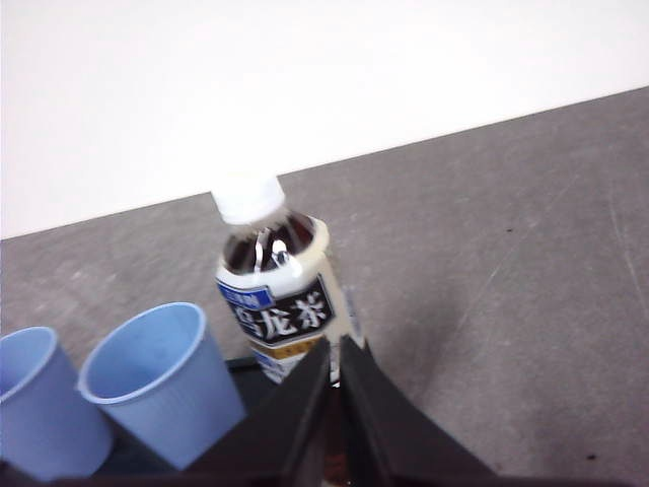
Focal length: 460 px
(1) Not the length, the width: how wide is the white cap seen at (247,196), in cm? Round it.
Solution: Maybe 3 centimetres.
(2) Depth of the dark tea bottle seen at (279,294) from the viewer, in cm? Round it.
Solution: Close to 21 centimetres.
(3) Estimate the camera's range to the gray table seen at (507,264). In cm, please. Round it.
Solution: Looks like 41 centimetres.
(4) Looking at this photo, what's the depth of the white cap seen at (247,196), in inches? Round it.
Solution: About 8 inches.
